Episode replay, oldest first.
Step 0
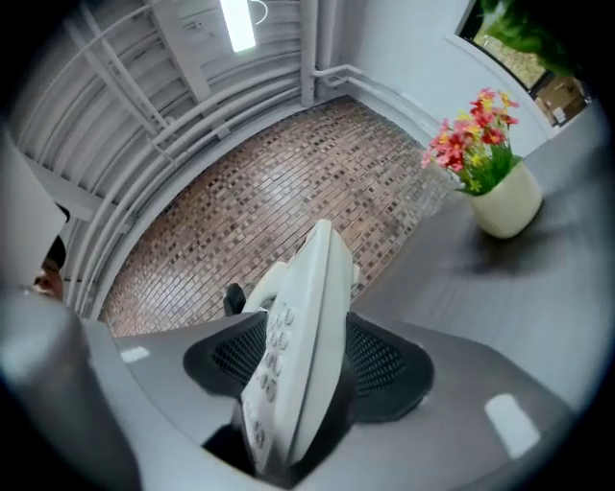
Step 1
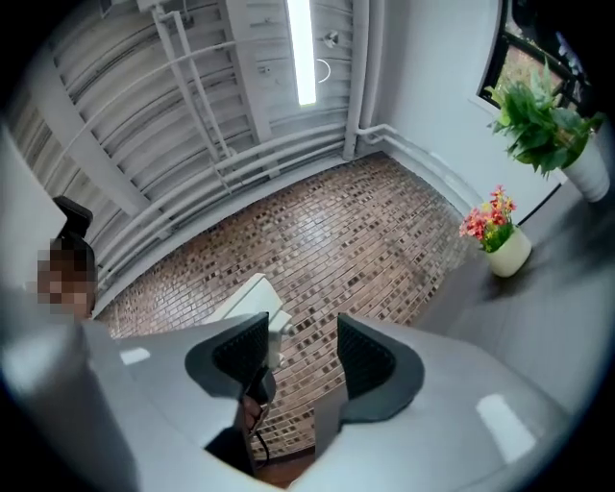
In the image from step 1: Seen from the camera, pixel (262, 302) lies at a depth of 0.142 m.
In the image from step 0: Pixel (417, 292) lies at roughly 0.260 m from the camera.
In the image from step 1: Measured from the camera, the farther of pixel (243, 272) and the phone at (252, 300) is pixel (243, 272).
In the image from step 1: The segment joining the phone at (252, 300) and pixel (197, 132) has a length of 2.044 m.
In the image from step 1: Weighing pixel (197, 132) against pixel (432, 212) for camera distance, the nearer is pixel (197, 132).
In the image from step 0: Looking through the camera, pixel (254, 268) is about 1.090 m away.
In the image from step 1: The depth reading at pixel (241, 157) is 1.337 m.
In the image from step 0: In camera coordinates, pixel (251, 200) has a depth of 1.212 m.
